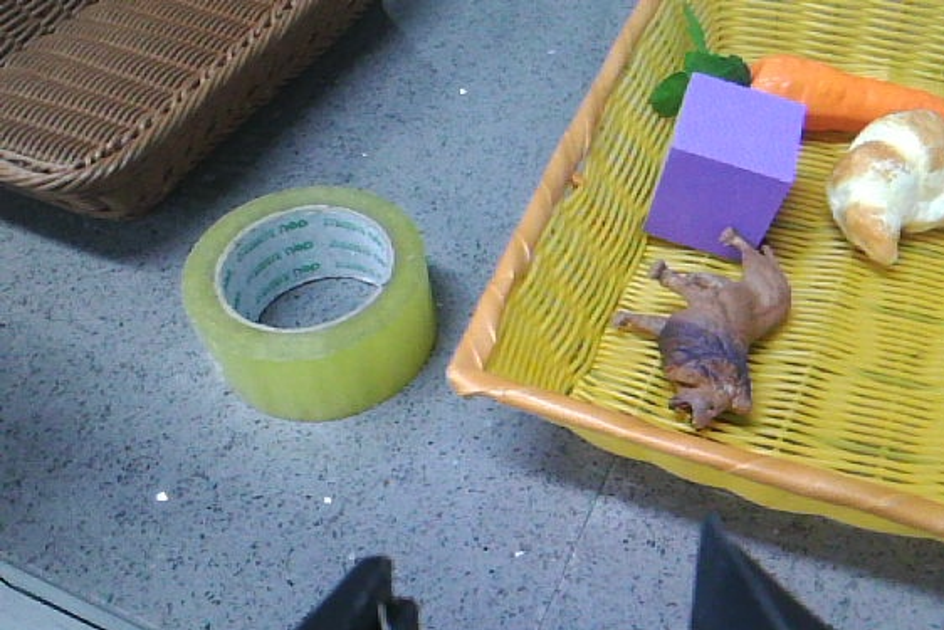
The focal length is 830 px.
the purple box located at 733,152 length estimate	8.2 centimeters
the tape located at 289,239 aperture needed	10.4 centimeters
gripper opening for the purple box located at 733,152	5.8 centimeters
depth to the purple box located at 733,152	39.3 centimeters
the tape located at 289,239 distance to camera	41.6 centimeters
